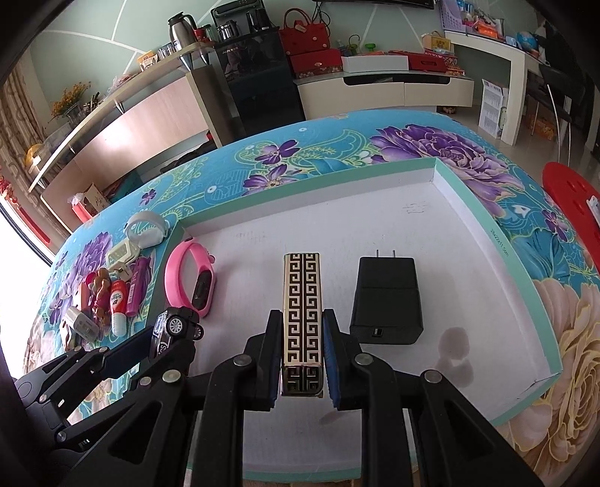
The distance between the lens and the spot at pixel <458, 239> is 165mm.
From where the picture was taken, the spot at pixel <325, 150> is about 288mm away.
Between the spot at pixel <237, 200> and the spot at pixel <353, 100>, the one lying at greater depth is the spot at pixel <353, 100>.
